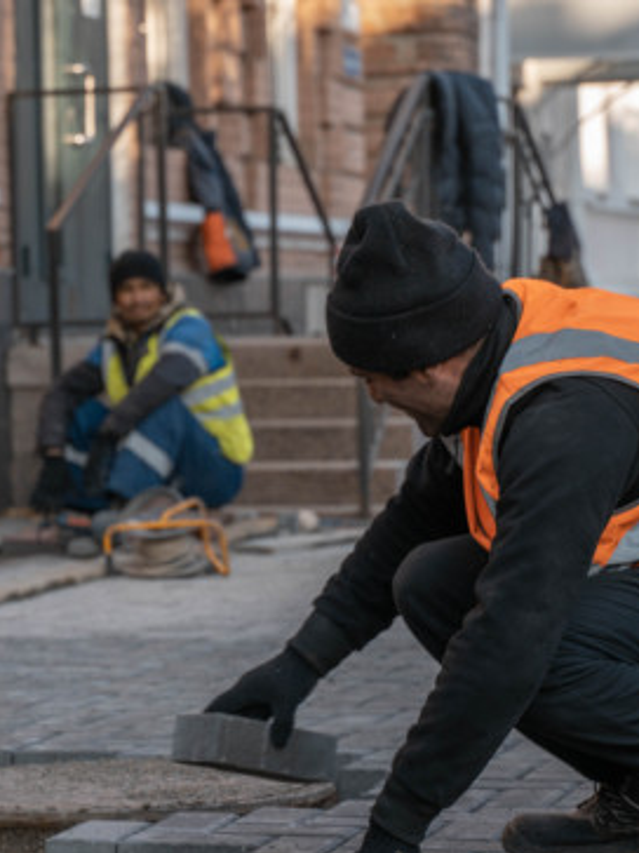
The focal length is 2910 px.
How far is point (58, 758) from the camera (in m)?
6.980
